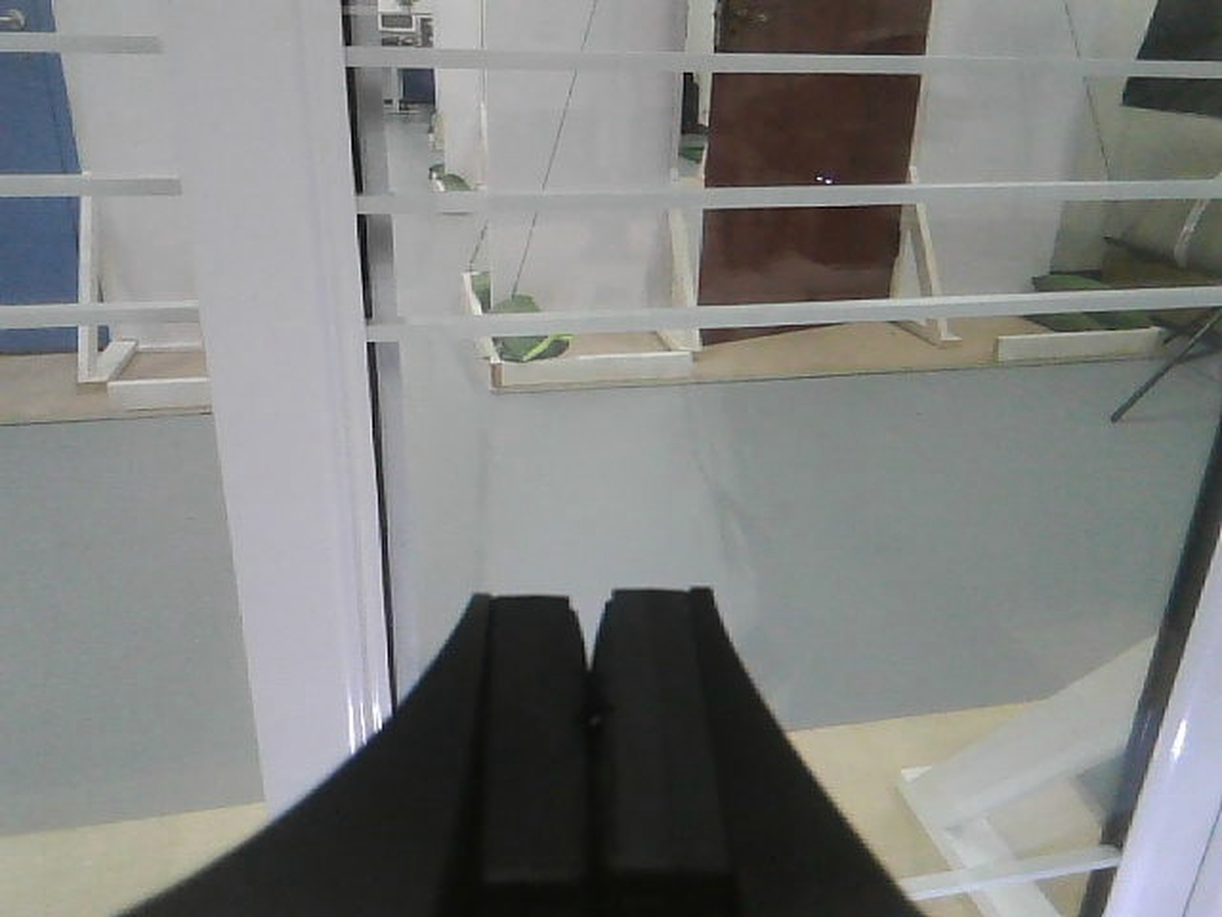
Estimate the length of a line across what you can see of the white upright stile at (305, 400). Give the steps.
Physical size ≈ 8.1 cm
Opposite edges: (212, 408), (370, 396)
Size in pixels = √((370 − 212)² + (408 − 396)²) = 158 px
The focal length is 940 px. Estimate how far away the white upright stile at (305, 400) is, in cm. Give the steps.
Distance from the camera = focal length × physical size / size in pixels = 940 × 8.1 / 158 = 48.2 cm
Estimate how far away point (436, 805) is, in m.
0.076
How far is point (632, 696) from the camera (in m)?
0.092
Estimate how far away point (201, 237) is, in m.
0.461
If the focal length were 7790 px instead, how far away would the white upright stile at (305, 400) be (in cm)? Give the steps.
Distance from the camera = focal length × physical size / size in pixels = 7790 × 8.1 / 158 = 399.4 cm
